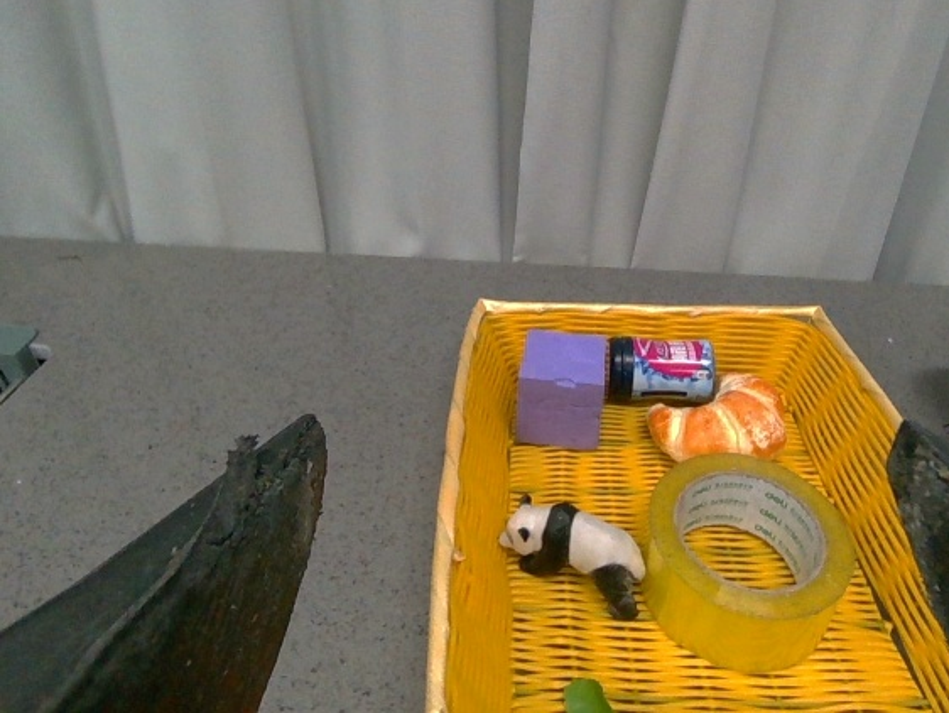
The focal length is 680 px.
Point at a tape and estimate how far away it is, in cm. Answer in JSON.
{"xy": [748, 629], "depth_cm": 32.9}
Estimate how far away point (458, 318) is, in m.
0.614
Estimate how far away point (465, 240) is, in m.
0.694
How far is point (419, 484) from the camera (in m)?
0.449
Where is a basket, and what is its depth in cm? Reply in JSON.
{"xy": [512, 636], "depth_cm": 35.6}
